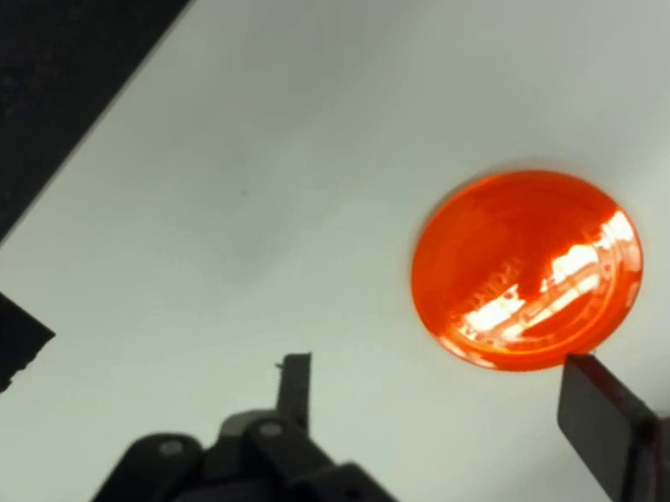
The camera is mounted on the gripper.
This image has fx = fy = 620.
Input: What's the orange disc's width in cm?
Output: 7.0 cm.
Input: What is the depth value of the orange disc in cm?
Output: 19.2 cm.
